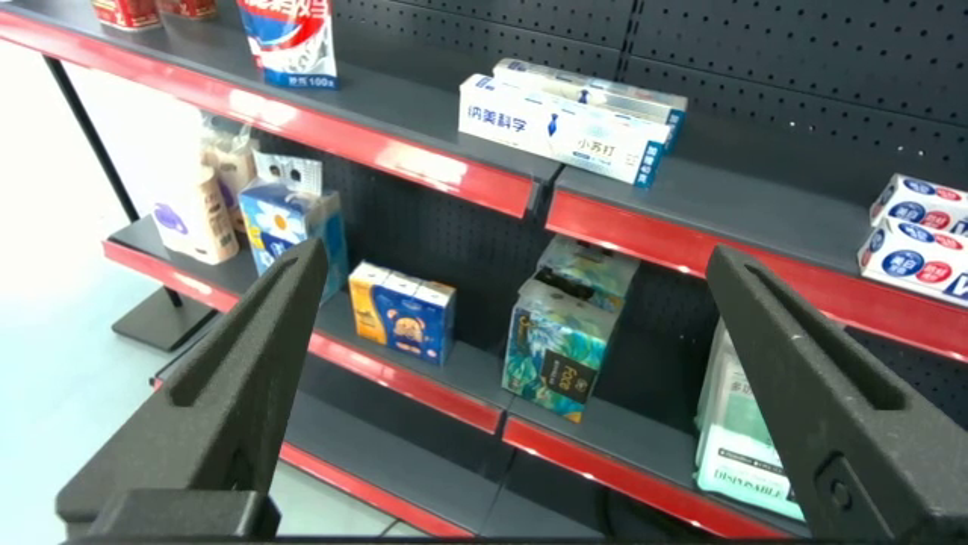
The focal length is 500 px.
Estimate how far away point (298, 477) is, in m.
1.157
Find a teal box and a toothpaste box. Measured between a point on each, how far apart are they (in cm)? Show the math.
Teal box: pixel (288, 217), depth: about 76.8 cm
Toothpaste box: pixel (912, 256), depth: about 40.5 cm
Difference in the image plane: about 66.2 cm
Depth difference = 76.8 - 40.5 = 36.3 cm
Straight-line distance = sqrt(difference in the image plane^2 + depth difference^2) = sqrt(66.2^2 + 36.3^2) = 75.5 cm
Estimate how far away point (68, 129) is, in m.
1.920
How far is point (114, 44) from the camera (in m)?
0.655
